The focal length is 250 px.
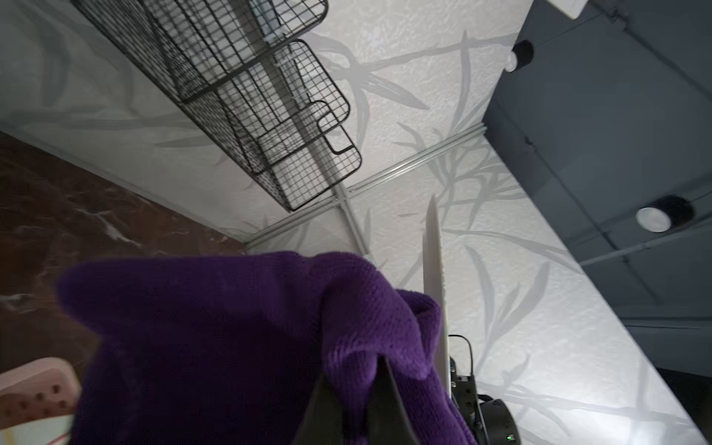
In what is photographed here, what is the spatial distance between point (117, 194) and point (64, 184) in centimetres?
8.0

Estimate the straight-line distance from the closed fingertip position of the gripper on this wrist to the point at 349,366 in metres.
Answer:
0.032

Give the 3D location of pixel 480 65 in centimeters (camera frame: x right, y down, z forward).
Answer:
(33.3, -38.6, 65.8)

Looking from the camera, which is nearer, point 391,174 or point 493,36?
point 493,36

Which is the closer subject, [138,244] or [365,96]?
[138,244]

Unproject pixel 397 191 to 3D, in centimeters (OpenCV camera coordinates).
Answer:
(15.6, -10.0, 90.4)

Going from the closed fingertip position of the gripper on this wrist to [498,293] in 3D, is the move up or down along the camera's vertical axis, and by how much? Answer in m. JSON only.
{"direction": "down", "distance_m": 0.154}

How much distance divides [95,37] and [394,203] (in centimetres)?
76.3

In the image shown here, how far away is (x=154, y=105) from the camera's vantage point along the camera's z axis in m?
0.422

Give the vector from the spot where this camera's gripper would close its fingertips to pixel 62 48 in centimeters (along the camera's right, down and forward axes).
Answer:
(-37.7, -26.0, 22.6)

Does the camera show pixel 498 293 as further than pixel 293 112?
Yes

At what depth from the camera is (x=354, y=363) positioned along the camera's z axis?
0.066m

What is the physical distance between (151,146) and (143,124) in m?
0.051

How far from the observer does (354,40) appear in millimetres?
473

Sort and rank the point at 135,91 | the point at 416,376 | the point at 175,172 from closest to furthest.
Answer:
the point at 416,376, the point at 135,91, the point at 175,172

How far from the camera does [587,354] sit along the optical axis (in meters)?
0.671

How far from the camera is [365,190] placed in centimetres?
91.2

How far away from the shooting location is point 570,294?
71.8 centimetres

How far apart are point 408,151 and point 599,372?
78.6 cm

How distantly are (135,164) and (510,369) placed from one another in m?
1.014

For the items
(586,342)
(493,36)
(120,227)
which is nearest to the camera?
(120,227)

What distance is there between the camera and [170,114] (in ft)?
1.466

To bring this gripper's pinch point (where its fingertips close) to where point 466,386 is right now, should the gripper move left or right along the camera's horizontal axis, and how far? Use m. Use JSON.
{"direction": "right", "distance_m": 0.149}

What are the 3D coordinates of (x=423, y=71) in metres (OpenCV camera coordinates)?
(0.166, -0.338, 0.601)

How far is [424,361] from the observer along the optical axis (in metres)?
0.078

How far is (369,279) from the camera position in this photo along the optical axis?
0.078 meters
